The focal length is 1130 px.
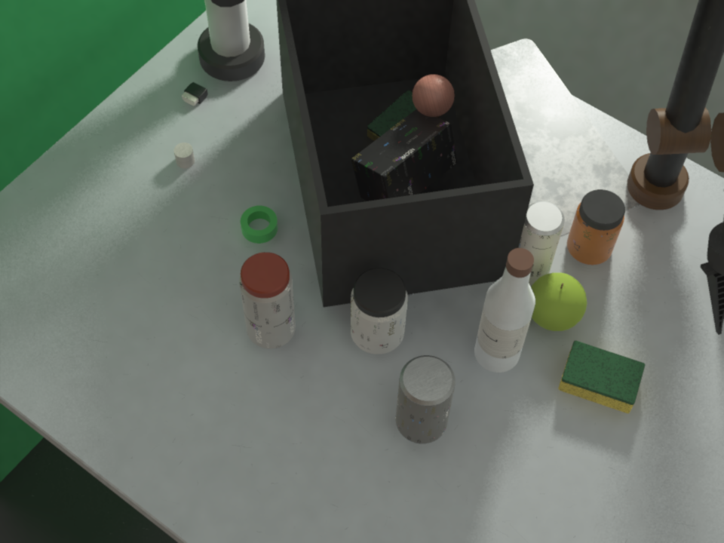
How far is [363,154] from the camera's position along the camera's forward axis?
4.951 ft

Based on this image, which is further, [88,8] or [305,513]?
[88,8]

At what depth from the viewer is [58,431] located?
1416 millimetres

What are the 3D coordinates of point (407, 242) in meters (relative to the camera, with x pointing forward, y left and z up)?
(1.413, -0.057, 0.036)

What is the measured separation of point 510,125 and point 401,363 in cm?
33.7

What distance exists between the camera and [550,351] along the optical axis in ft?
4.874

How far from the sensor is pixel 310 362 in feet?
4.828

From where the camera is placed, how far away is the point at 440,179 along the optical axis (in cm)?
162.4

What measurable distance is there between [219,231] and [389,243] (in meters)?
0.289

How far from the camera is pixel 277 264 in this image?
137.8 cm

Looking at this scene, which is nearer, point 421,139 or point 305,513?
point 305,513

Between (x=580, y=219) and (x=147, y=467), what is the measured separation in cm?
64.4

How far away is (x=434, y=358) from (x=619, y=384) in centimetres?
25.8

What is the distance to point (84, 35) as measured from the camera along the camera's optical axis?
1.712 m

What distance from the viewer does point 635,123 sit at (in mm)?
2213

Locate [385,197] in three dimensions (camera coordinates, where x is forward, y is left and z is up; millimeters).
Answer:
(1503, -31, 99)

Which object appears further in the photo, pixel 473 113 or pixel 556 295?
pixel 473 113
